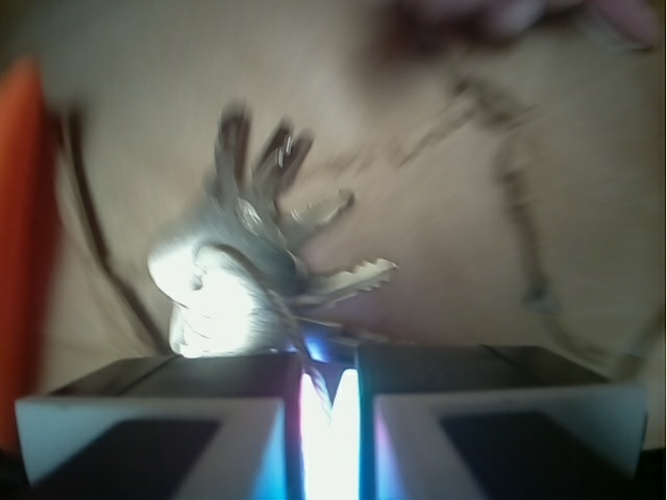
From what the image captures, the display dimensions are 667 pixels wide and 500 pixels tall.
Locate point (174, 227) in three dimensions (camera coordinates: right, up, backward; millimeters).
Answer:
(-36, 7, -87)

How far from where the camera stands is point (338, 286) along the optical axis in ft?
0.297

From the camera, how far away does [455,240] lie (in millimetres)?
92

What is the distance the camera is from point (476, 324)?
0.093m

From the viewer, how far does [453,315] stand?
9.3 centimetres

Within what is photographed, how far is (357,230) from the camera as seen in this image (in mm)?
91

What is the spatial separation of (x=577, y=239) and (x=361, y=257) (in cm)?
6.2

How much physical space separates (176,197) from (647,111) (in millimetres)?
136

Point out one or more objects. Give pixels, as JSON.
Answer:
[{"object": "silver keys", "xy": [245, 275]}]

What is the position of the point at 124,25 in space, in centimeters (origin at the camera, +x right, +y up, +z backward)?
(-5.0, 6.0, -8.4)

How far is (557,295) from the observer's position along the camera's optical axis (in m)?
0.094

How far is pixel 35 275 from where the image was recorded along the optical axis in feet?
0.268

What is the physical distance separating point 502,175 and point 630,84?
0.050 m

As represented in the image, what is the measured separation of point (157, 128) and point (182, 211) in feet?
0.074

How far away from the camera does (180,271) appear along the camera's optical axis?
8.4 centimetres
